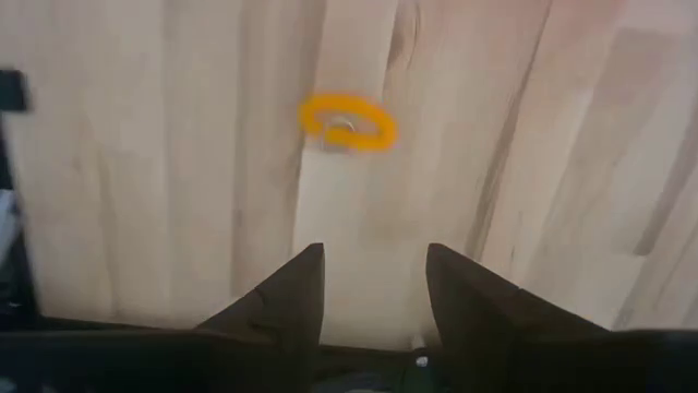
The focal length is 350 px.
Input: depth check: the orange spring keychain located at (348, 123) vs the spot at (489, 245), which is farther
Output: spot at (489, 245)
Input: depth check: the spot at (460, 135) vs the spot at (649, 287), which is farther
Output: spot at (649, 287)
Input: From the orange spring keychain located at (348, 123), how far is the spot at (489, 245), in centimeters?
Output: 15.2
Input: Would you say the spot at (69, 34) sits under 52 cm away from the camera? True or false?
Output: true
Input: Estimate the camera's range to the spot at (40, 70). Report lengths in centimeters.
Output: 22.6
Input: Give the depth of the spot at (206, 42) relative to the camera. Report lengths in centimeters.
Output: 22.2
